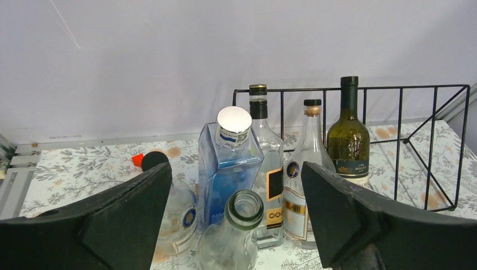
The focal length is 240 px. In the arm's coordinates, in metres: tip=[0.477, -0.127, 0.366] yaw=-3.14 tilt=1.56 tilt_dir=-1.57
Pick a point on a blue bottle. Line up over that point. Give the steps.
Blue bottle: at (230, 156)
Spot straight below the gripper: (227, 205)
Error right in the image ≈ 0.004 m
Error up in the image ≈ 0.060 m
Image right, in the arm's axes = (cos(yaw), sin(yaw)) = (cos(-3.14), sin(-3.14)) = (-1.000, -0.002)
Image up, in the arm's axes = (-sin(yaw), cos(yaw)) = (0.002, -1.000)
Move = error right * image right + error up * image up = 0.004 * (-1.000, -0.002) + 0.060 * (0.002, -1.000) = (-0.004, -0.060) m
Goal = tip + move = (0.477, -0.127) + (-0.004, -0.060) = (0.473, -0.187) m
Length of the move = sqrt((-0.004)^2 + (-0.060)^2) = 0.060 m
Lined up before moving (within 0.02 m)? 0.060 >= 0.02, so no
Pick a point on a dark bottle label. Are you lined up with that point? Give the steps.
Dark bottle label: at (274, 174)
Spot straight below the gripper: (227, 205)
Error right in the image ≈ 0.087 m
Error up in the image ≈ 0.124 m
Image right, in the arm's axes = (cos(yaw), sin(yaw)) = (cos(-3.14), sin(-3.14)) = (-1.000, -0.002)
Image up, in the arm's axes = (-sin(yaw), cos(yaw)) = (0.002, -1.000)
Move = error right * image right + error up * image up = 0.087 * (-1.000, -0.002) + 0.124 * (0.002, -1.000) = (-0.087, -0.124) m
Goal = tip + move = (0.477, -0.127) + (-0.087, -0.124) = (0.390, -0.251) m
Length of the move = sqrt((-0.087)^2 + (-0.124)^2) = 0.151 m
Lined up (within 0.02 m)? 0.151 >= 0.02, so no
